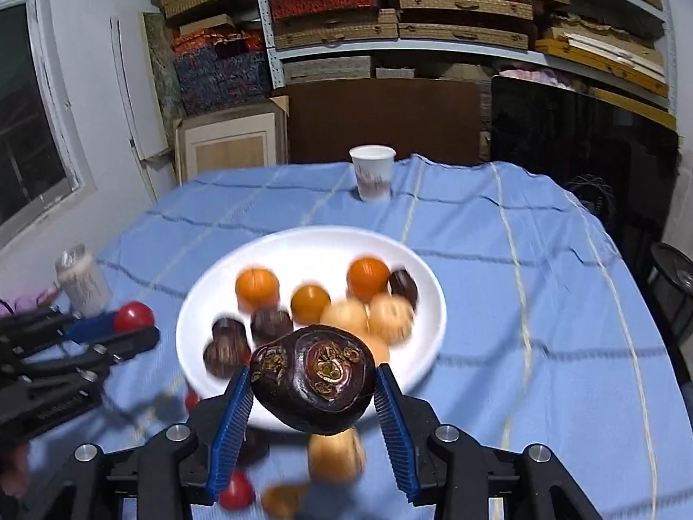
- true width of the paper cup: 6.1 centimeters.
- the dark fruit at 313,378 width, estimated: 4.4 centimeters.
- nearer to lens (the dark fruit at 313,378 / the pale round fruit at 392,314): The dark fruit.
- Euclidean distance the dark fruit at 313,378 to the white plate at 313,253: 29.6 centimeters.
